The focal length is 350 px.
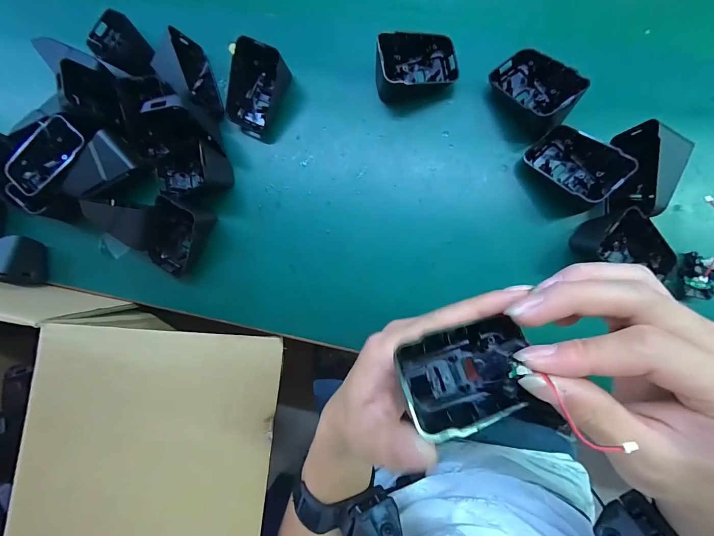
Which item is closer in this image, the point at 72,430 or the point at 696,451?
the point at 696,451

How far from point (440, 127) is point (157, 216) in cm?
26.1

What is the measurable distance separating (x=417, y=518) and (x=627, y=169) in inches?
13.17

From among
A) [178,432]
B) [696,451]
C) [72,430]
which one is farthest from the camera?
[178,432]

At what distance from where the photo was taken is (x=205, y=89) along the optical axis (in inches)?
13.24

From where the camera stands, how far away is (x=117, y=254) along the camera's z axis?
338 mm

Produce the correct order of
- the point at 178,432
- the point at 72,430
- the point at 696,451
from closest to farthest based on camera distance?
the point at 696,451, the point at 72,430, the point at 178,432

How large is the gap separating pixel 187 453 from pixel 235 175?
9.90 inches

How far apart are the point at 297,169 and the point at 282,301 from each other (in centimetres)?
12.4

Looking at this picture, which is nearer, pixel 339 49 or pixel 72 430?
pixel 72 430

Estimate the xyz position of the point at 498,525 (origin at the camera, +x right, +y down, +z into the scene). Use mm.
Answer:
(120, 220, 295)

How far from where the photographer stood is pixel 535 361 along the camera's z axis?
15.1cm

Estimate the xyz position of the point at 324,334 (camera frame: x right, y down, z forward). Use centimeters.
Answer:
(-3.0, 6.1, 31.9)

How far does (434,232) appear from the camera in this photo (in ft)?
0.992

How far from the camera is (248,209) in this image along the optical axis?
0.327 m

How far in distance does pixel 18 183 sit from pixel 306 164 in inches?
9.70

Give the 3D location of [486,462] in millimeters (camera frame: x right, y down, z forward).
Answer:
(132, 199, 354)

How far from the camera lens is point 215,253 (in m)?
0.321

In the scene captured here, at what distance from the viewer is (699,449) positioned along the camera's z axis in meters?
0.140

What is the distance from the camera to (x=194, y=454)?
0.298m

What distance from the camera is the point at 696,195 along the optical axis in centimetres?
27.8

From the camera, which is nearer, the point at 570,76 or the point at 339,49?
the point at 570,76

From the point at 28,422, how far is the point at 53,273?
163 millimetres
